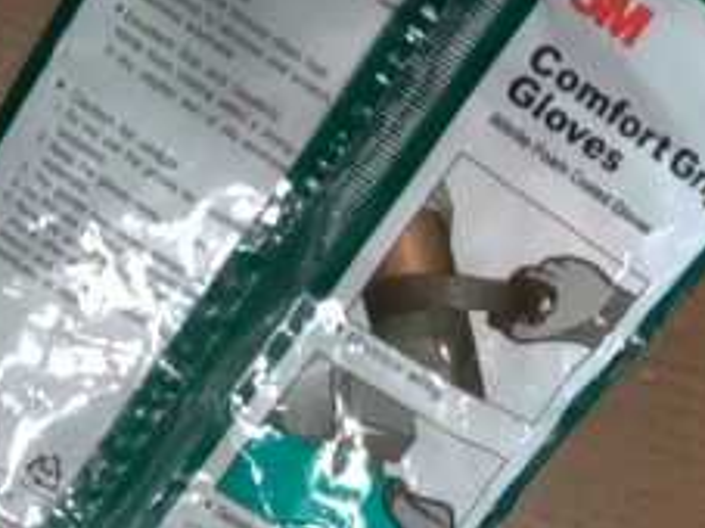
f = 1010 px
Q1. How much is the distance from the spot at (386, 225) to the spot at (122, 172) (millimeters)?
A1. 54 mm

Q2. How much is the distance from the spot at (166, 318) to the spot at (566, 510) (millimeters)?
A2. 100 mm

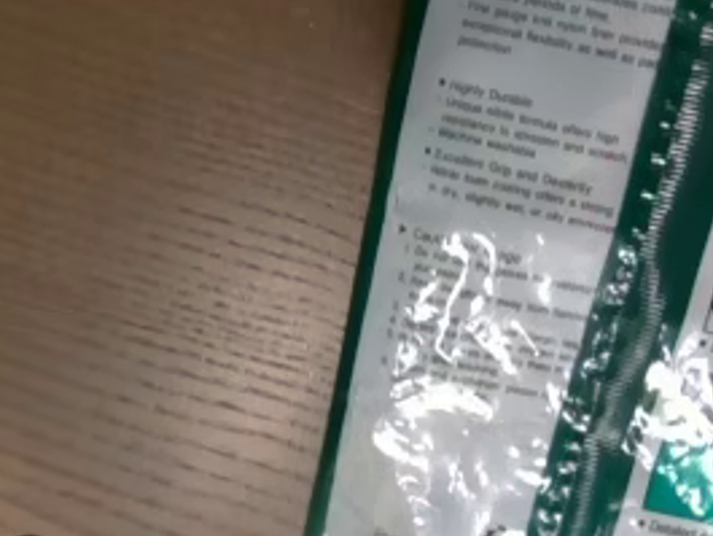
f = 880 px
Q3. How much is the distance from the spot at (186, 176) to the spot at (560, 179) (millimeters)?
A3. 88 mm

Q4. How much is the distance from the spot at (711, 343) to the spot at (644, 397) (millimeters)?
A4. 19 mm

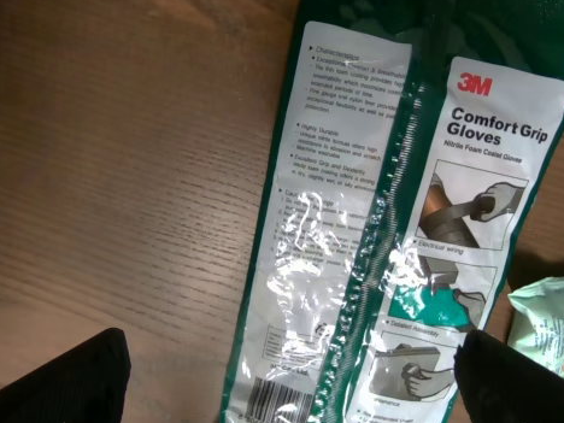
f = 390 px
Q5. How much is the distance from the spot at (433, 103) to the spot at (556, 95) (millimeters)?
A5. 58 mm

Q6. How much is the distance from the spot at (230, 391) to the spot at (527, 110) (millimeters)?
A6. 219 mm

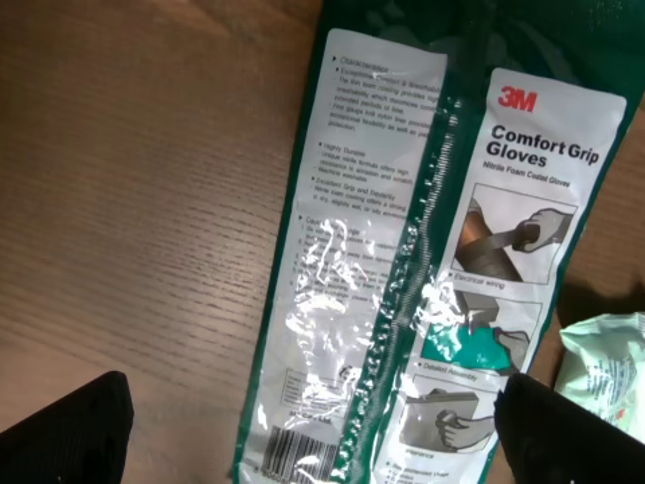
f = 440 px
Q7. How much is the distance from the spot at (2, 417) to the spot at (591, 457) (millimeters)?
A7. 297 mm

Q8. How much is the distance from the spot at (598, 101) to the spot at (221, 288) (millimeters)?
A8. 188 mm

